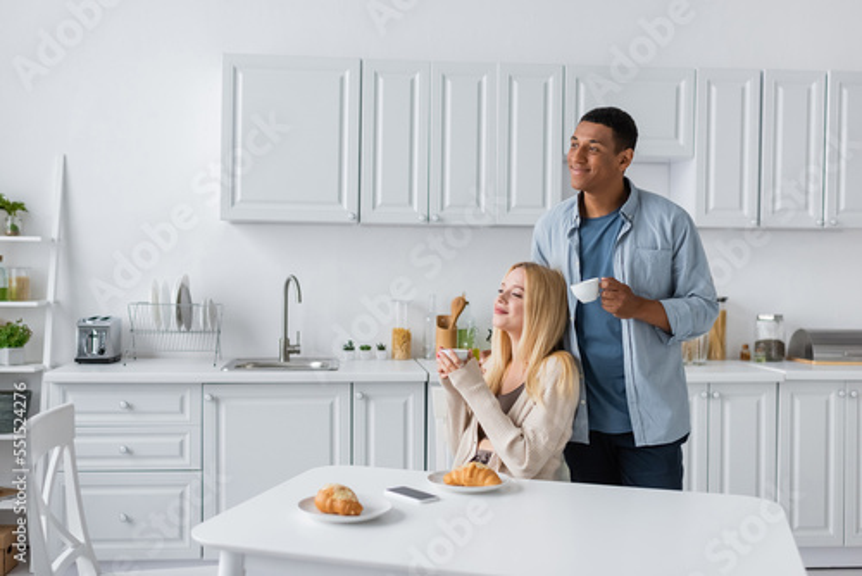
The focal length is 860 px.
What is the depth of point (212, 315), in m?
3.916
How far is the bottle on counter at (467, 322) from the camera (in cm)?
394.1
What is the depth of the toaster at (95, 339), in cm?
364.1
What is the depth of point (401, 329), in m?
3.949
